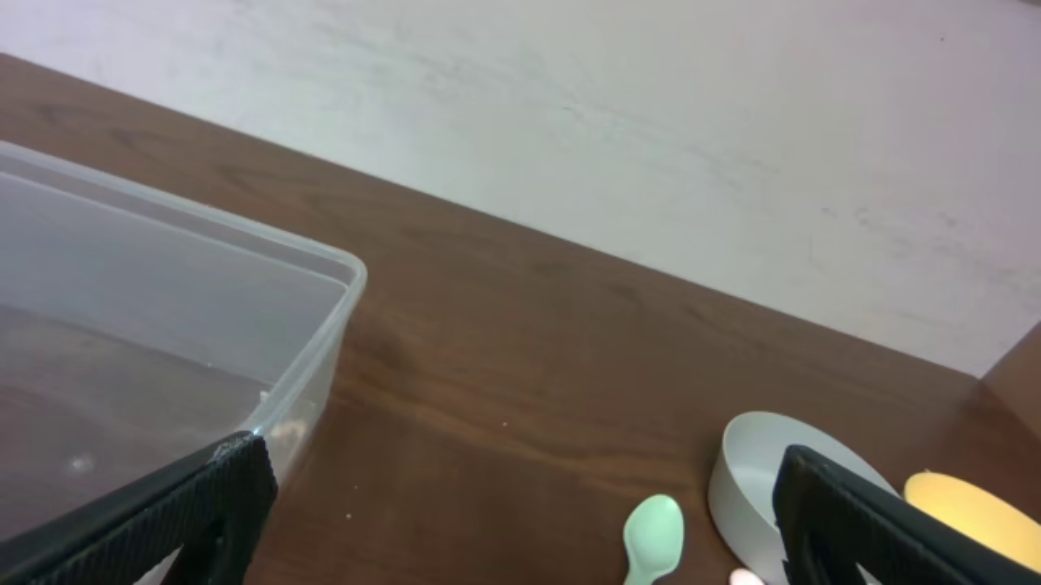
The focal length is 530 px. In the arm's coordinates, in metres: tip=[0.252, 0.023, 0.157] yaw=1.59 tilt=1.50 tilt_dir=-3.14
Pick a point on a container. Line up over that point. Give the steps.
Container: at (174, 306)
Where the gripper would land: below the image
Error right in the image ≈ -0.169 m
Error up in the image ≈ 0.183 m
Image right, in the arm's axes = (cos(yaw), sin(yaw)) = (cos(1.59), sin(1.59)) = (-0.019, 1.000)
Image up, in the arm's axes = (-sin(yaw), cos(yaw)) = (-1.000, -0.019)
Move = error right · image right + error up · image up = -0.169 · (-0.019, 1.000) + 0.183 · (-1.000, -0.019) = (-0.180, -0.172) m
Goal = tip + move = (0.252, 0.023) + (-0.180, -0.172) = (0.072, -0.149) m
Length of the move = √((-0.180)² + (-0.172)²) = 0.249 m
Lined up before moving (within 0.02 m)? 0.249 ≥ 0.02, so no
